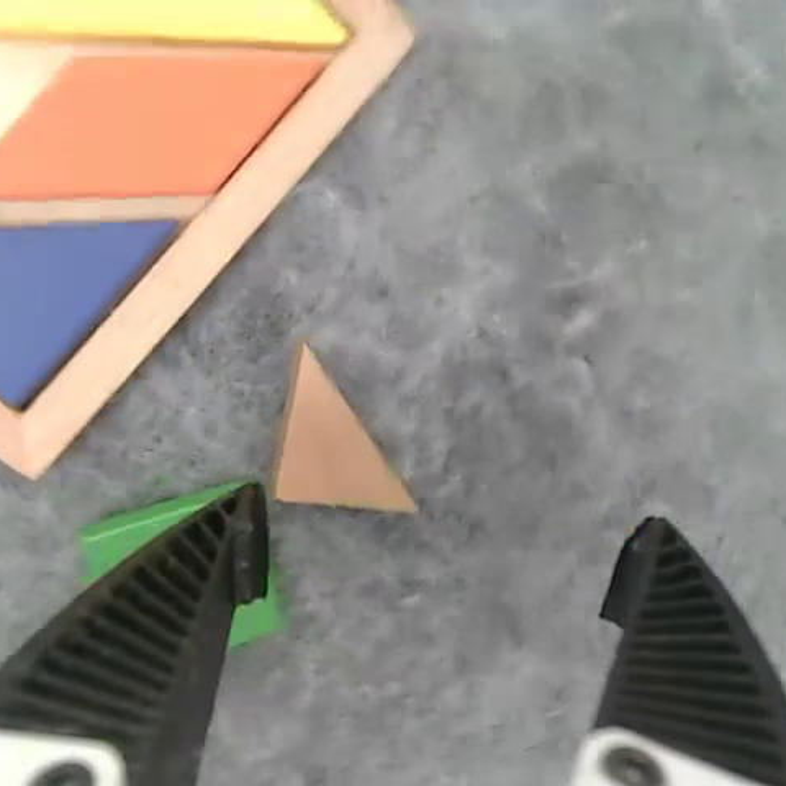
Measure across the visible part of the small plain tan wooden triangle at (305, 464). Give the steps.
Real size ≈ 2.4 cm
Edge pixels: (273, 487), (361, 426)
Apparent size = √((361 − 273)² + (487 − 426)²) = 107 px
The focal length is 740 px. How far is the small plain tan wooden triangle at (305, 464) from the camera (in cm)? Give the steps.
Depth = focal length × real size / apparent size = 740 × 2.4 / 107 = 16.6 cm
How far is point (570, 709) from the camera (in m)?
0.20
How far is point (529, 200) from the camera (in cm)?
17.5
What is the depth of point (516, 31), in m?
0.17
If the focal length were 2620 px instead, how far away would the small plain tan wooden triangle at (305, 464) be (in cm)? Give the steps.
Depth = focal length × real size / apparent size = 2620 × 2.4 / 107 = 58.8 cm
